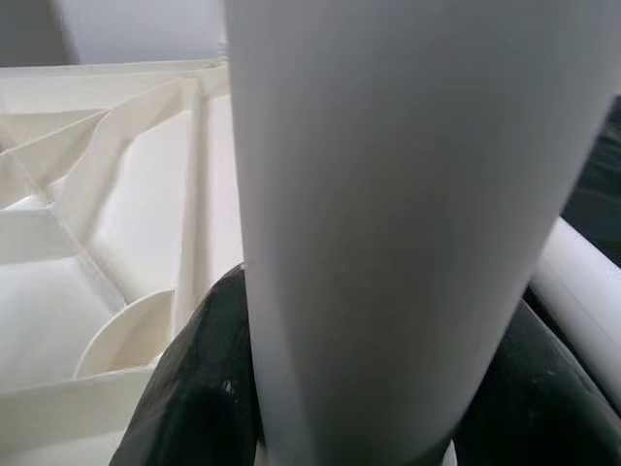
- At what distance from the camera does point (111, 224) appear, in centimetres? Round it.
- That's 21 centimetres.
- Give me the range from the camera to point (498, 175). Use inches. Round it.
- It's 2 inches away.
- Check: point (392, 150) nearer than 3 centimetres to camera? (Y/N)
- N
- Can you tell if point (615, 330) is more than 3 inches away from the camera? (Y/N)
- Y
